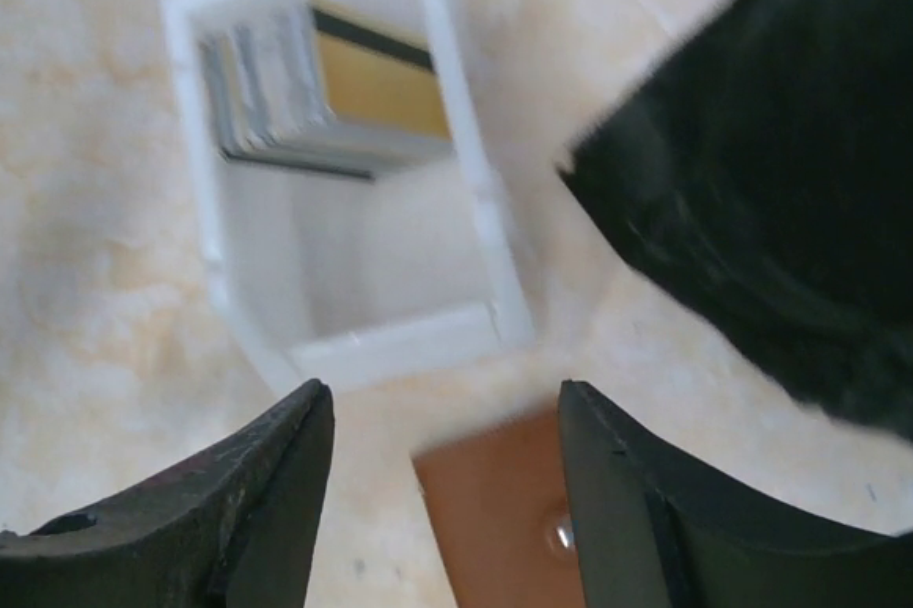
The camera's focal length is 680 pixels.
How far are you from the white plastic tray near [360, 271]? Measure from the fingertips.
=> 20.3 centimetres.
